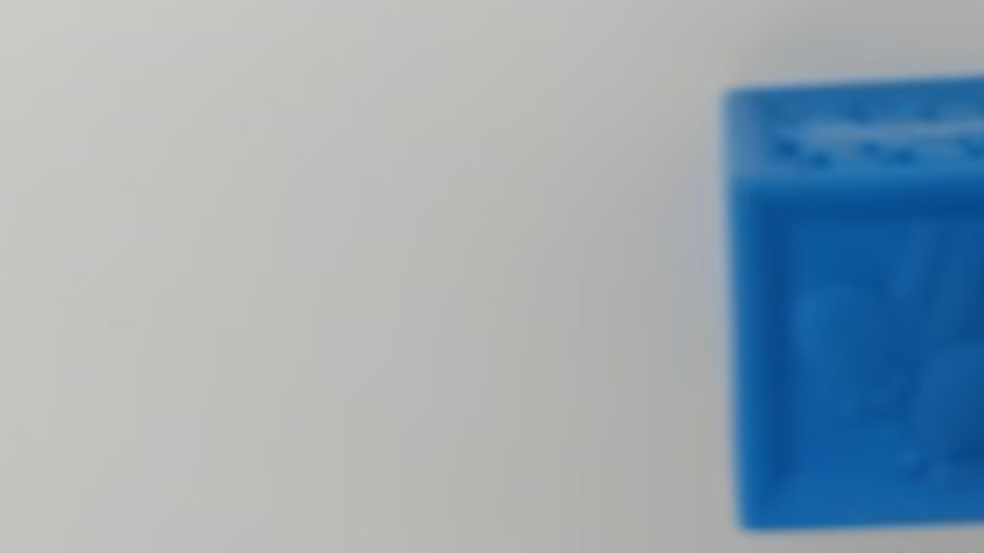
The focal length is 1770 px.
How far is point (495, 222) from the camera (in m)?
0.298
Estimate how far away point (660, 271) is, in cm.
30.1
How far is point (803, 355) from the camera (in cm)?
25.4
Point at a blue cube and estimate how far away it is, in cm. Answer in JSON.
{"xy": [922, 225], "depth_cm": 24.9}
